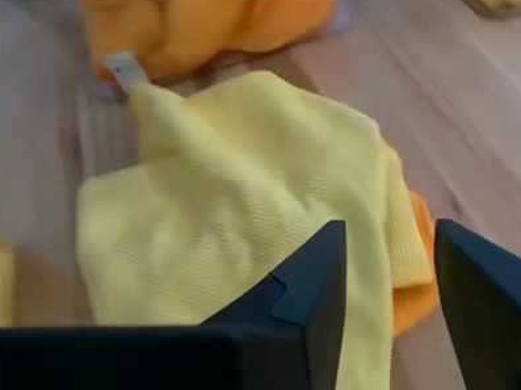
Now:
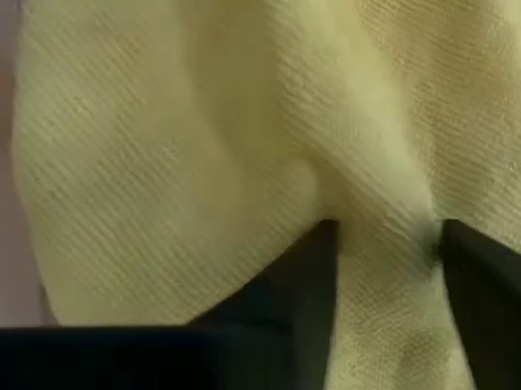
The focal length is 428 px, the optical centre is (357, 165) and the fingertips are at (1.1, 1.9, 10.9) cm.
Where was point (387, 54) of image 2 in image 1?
[254, 156]
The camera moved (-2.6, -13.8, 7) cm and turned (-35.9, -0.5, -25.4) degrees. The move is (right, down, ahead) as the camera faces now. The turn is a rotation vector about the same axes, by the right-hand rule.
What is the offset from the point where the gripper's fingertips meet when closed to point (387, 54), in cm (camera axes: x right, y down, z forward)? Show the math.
Same point in image 1: (254, 156)
Lens distortion: small
Corrected for the turn = (254, 156) rotated by (35.9, 0.5, 25.4) degrees = (318, -211)
Disparity in y = -211 - 54 = -265 px
Pixels from centre = -211 - 165 = -376 px
Depth = (focal length * move down - pixels from centre * move ahead) / disparity = (428 * (-13.8) - (-376) * 7) / (-265) = (-5906.4 - (-2632)) / (-265) = -3274.4 / (-265) = 12.4 cm
Right of the camera = (x - centre x) * depth / focal length = (387 - 357) * 12.4 / 428 = 0.9 cm
Down from the camera = (y - centre y) * depth / focal length = (54 - 165) * 12.4 / 428 = -3.2 cm
Offset = (right, down, depth) - fingertips = (0.9, -3.2, 12.4) - (1.1, 1.9, 10.9) = (-0.2, -5.1, 1.5) cm
Between the fingers? no
